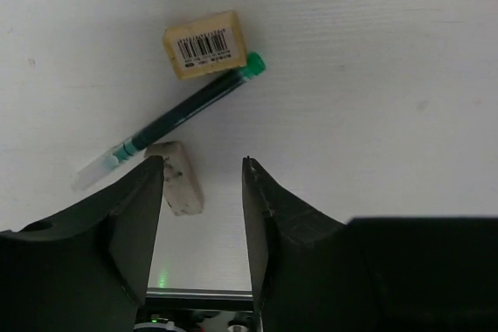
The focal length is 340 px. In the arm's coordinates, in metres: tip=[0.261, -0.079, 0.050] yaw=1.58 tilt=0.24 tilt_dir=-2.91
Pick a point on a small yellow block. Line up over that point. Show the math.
Small yellow block: at (207, 44)
Where the gripper would land: (208, 110)
Offset right in the picture ≈ 0.001 m
Offset up in the picture ≈ 0.044 m
Picture right, in the arm's axes = (cos(yaw), sin(yaw)) = (cos(1.58), sin(1.58)) = (-0.009, 1.000)
Picture up, in the arm's axes = (-sin(yaw), cos(yaw)) = (-1.000, -0.009)
Move = offset right × picture right + offset up × picture up = 0.001 × (-0.009, 1.000) + 0.044 × (-1.000, -0.009) = (-0.044, 0.001) m
New position = tip + move = (0.261, -0.079) + (-0.044, 0.001) = (0.217, -0.078) m
Distance to move = √((-0.044)² + 0.001²) = 0.044 m
Lined up before moving (within 0.02 m)? 0.044 ≥ 0.02, so no
